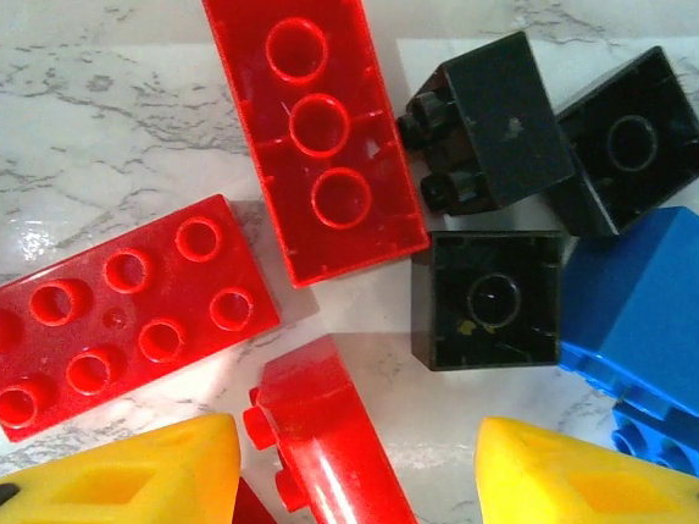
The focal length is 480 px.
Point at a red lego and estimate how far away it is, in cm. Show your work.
Pixel: (79, 332)
Edges: (83, 252), (142, 384)
Apparent size = √((142 − 83)² + (384 − 252)²) = 145 px
Physical size ≈ 3.0 cm
Distance = focal length × physical size / apparent size = 480 × 3.0 / 145 = 9.9 cm
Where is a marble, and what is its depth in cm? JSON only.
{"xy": [101, 121], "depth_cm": 11.5}
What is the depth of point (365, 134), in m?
0.104
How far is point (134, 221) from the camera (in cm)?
11.9
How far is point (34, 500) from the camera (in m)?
0.062
